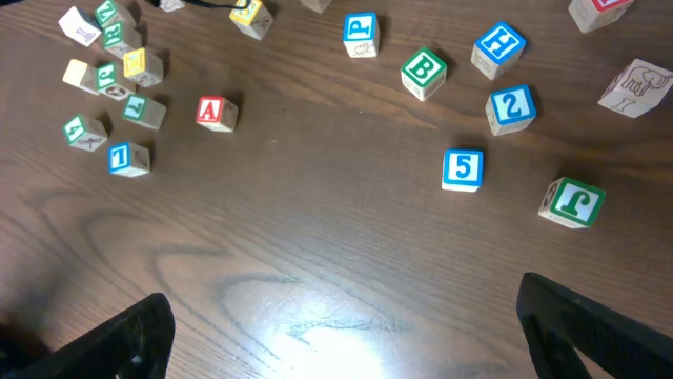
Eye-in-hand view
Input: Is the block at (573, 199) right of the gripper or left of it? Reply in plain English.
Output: I'm going with right.
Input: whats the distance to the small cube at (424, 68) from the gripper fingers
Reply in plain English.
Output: About 261mm from the small cube at (424, 68).
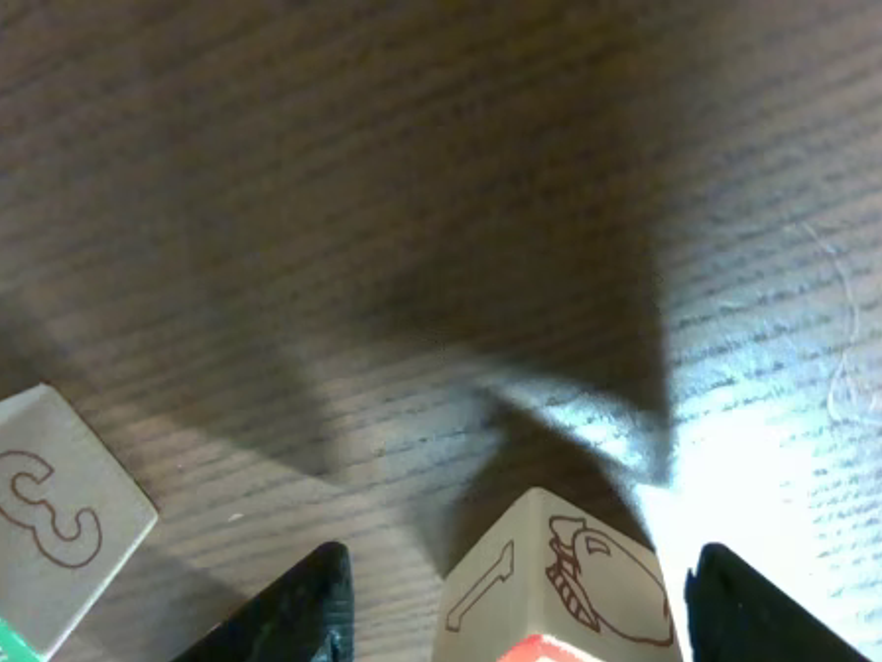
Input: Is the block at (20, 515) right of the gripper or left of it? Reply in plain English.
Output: I'm going with left.
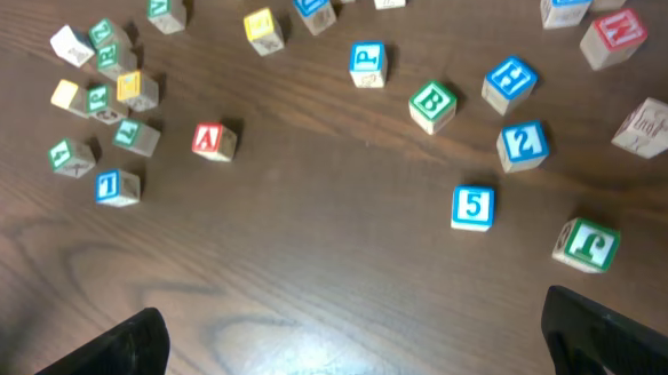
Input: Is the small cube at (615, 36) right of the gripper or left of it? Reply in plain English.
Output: I'm going with right.
